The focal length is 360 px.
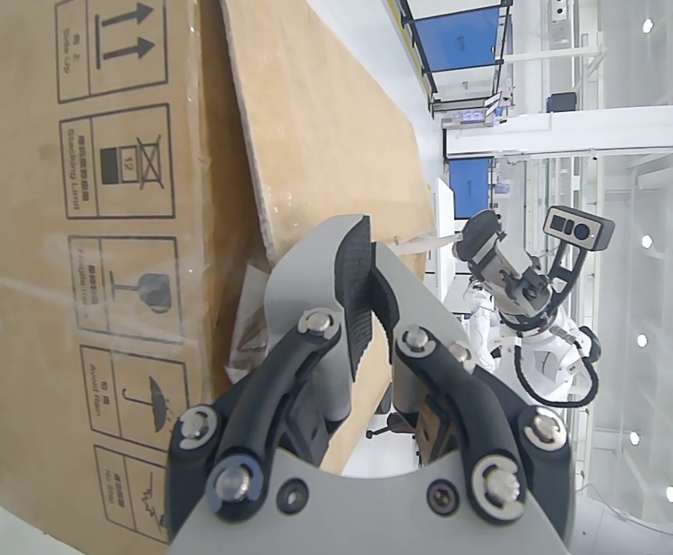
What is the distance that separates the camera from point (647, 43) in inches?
164.27

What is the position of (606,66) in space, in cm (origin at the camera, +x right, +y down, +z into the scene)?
(400.0, -312.7, 457.5)

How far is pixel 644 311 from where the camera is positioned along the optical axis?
4.89m

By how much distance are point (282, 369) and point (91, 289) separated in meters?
0.08

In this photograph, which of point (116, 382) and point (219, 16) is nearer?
point (219, 16)

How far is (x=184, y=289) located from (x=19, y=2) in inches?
4.75

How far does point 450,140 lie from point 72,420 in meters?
6.45

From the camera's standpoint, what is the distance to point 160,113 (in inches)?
4.00

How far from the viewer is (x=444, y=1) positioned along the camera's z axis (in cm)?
308.4

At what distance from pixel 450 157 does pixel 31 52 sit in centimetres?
665.9

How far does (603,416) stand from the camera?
5.42m

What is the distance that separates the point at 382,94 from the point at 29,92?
209 millimetres

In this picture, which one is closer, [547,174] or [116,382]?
[116,382]

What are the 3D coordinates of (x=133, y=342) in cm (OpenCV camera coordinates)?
(-6.6, 2.1, 12.1)

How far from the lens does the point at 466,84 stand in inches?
188.05

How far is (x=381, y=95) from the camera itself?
0.822 feet

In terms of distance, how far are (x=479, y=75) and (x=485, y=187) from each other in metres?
2.12

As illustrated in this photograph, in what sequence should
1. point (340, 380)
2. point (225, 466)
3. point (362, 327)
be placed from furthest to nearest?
point (362, 327)
point (340, 380)
point (225, 466)

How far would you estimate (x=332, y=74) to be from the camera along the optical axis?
168mm

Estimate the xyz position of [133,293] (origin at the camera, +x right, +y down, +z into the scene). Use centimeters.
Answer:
(-6.4, 0.5, 11.8)

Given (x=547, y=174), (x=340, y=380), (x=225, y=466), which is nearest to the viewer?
(x=225, y=466)

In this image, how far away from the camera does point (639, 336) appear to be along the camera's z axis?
5.04 m
